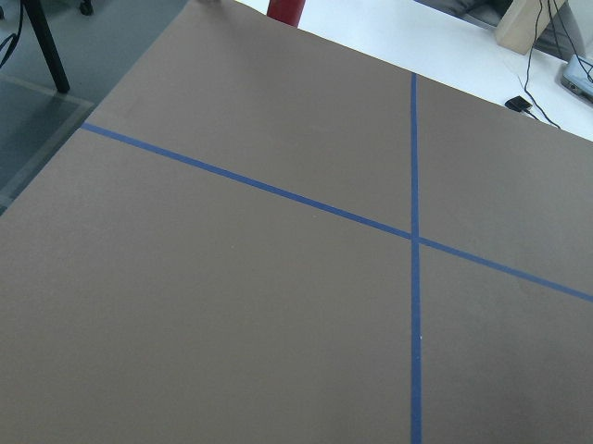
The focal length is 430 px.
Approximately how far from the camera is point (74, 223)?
39.8 cm

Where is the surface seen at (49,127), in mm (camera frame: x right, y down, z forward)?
(-901, -353, 1566)

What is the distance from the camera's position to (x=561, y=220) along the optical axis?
616 mm

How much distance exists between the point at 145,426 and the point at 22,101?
1.696 metres

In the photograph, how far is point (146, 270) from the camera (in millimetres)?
390

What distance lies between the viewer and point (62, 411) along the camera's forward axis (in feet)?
1.001

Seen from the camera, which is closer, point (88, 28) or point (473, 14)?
point (473, 14)

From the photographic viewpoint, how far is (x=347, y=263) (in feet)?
1.510

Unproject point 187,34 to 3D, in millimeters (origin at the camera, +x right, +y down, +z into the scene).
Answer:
(-162, -281, 638)

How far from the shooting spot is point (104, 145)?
0.464 metres

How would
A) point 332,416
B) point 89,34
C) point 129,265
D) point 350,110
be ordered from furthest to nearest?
point 89,34
point 350,110
point 129,265
point 332,416

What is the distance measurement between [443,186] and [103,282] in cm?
43.8

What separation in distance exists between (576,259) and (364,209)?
304 mm

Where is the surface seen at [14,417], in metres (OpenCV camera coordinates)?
(-0.195, 0.134, 0.295)

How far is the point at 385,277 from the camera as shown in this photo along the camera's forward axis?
46.3 cm

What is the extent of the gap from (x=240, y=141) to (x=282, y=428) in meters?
0.331

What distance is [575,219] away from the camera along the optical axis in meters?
0.626

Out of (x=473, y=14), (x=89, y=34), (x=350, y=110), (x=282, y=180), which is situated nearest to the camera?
(x=282, y=180)

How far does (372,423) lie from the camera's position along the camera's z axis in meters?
0.362

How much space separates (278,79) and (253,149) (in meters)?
0.164

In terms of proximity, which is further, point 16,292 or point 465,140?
point 465,140

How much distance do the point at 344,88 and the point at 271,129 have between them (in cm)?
17.5

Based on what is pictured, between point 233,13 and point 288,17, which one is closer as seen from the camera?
point 233,13
